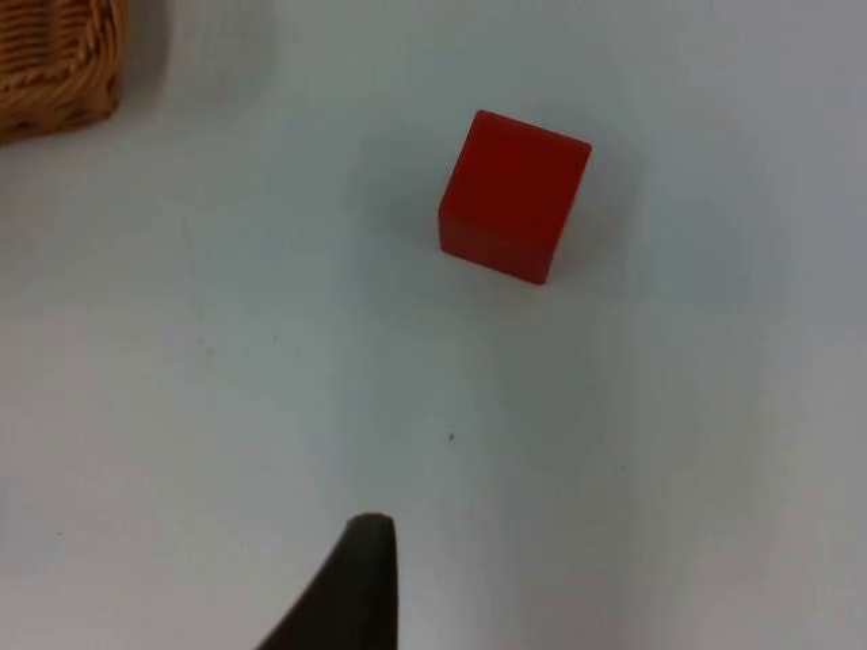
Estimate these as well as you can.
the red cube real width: 49 mm.
